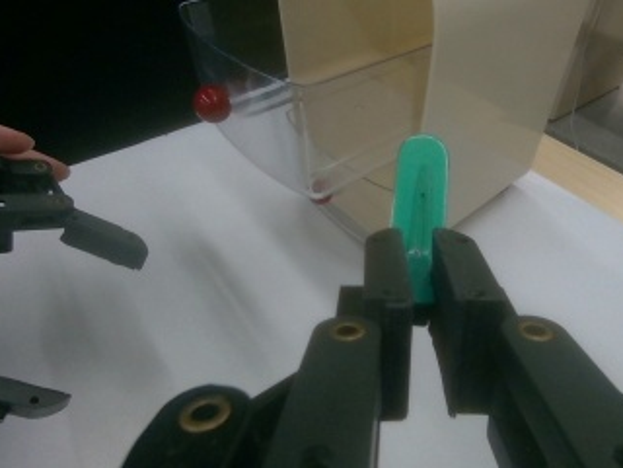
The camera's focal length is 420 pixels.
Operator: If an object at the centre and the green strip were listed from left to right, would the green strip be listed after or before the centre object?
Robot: After.
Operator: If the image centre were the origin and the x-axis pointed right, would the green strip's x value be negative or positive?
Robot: Positive.
